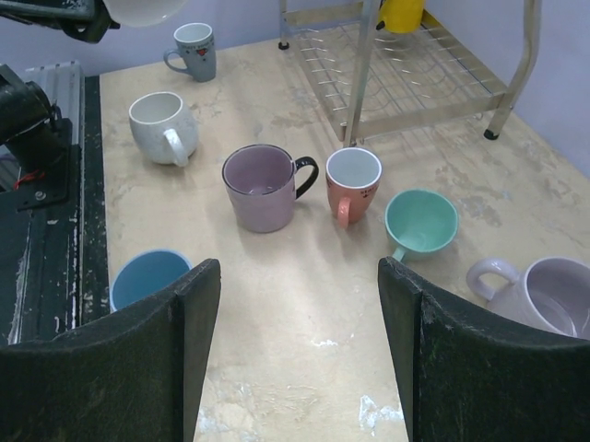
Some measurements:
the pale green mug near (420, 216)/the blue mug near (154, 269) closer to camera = the blue mug
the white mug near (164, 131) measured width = 9.3 centimeters
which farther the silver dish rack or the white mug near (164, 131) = the silver dish rack
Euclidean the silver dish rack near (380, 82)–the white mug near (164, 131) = 42.0 centimeters
